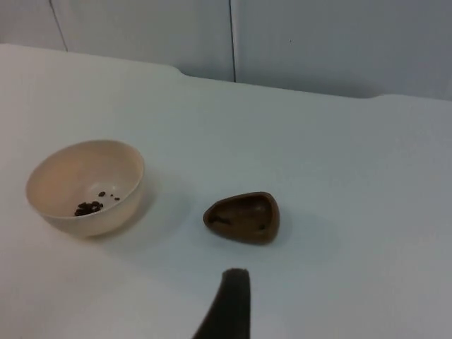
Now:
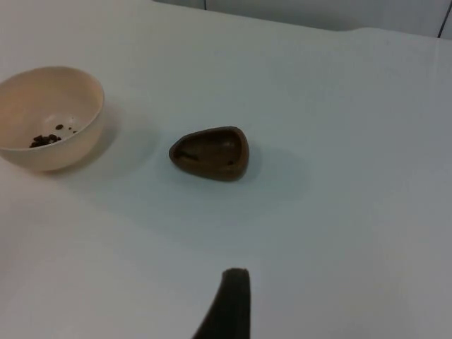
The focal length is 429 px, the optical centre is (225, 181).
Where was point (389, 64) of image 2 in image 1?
[412, 129]
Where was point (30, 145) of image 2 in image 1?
[75, 212]
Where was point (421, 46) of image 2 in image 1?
[444, 111]
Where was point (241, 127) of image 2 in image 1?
[271, 192]
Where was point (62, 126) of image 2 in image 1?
[104, 193]
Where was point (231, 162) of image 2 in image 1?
[262, 226]
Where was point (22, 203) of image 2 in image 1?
[67, 267]
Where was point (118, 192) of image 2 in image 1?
[155, 256]
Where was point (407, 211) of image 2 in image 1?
[438, 275]
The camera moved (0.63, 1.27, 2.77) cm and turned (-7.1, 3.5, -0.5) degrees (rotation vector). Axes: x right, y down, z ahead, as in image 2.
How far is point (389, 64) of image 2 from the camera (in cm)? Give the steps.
In image 1: (412, 129)
Lens distortion: small
With the camera's turn undone = (412, 129) rotated by (7.1, -3.5, 0.5) degrees = (386, 77)
Shift in y = 77 - 64 = 13 px
Pixels from centre = 77 - 181 = -104 px
Depth = (focal length * move down - pixels from centre * move ahead) / shift = (429 * 1.27 - (-104) * 2.77) / 13 = (544.83 - (-288.08)) / 13 = 832.91 / 13 = 64.1 cm
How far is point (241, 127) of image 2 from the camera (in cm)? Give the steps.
In image 1: (271, 192)
Lens distortion: small
With the camera's turn undone = (271, 192) rotated by (7.1, -3.5, 0.5) degrees = (245, 139)
Shift in y = 139 - 127 = 12 px
Pixels from centre = 139 - 181 = -42 px
Depth = (focal length * move down - pixels from centre * move ahead) / shift = (429 * 1.27 - (-42) * 2.77) / 12 = (544.83 - (-116.34)) / 12 = 661.17 / 12 = 55.1 cm
